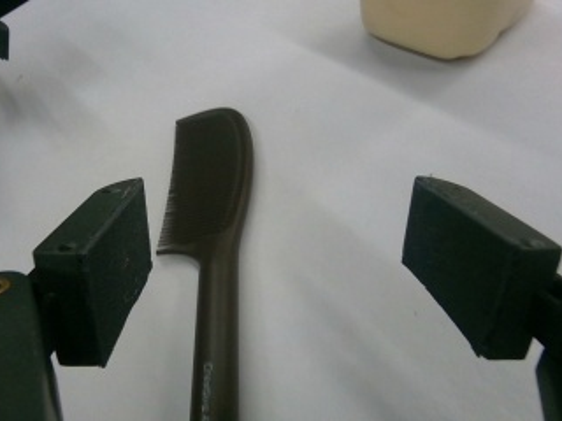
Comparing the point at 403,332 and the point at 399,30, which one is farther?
the point at 399,30

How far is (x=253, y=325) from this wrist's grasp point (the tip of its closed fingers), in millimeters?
75

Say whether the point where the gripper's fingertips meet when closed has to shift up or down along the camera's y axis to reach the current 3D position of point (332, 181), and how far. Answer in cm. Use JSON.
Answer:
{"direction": "up", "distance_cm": 2.2}

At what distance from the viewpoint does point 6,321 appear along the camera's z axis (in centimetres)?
5.7

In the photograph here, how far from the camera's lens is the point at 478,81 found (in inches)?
8.79

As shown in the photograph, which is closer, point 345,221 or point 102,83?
point 345,221

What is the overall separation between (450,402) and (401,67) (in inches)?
7.35

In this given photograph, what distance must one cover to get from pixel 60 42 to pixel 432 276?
0.401 meters

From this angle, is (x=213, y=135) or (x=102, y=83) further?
(x=102, y=83)

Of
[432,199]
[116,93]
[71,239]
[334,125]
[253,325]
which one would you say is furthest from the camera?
[116,93]

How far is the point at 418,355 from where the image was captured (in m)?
0.153

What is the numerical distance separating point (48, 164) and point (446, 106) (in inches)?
10.32

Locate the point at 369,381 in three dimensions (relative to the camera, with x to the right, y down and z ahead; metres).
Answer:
(0.034, 0.066, 0.151)

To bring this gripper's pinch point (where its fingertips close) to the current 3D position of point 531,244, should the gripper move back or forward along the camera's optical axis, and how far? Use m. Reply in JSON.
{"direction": "back", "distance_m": 0.040}

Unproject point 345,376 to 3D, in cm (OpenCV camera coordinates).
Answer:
(2.5, 6.6, 15.3)

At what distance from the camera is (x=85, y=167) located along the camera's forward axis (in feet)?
0.820

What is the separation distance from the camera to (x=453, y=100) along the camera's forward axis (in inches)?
8.61

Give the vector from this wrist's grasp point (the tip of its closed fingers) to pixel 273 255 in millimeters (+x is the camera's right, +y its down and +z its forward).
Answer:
(-4, 16, 76)

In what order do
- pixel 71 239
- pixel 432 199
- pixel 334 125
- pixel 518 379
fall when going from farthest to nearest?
pixel 334 125 > pixel 518 379 > pixel 432 199 > pixel 71 239

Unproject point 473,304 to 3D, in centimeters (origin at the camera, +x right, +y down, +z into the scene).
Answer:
(4.0, 2.0, 8.3)

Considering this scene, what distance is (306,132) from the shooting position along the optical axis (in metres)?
0.228

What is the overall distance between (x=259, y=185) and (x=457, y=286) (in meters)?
0.140

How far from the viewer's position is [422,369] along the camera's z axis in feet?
0.491

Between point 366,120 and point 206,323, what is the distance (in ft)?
0.471

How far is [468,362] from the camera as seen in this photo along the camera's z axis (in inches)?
5.85

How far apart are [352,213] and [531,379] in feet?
0.309

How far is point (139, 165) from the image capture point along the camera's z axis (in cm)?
24.0
